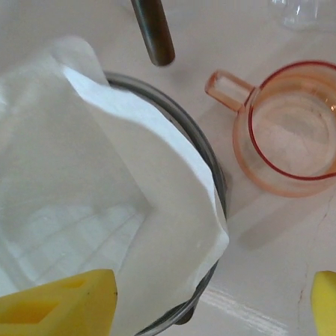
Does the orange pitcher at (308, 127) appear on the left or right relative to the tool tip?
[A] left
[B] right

[B] right

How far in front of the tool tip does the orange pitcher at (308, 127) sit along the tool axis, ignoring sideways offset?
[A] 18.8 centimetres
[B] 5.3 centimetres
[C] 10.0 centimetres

[A] 18.8 centimetres

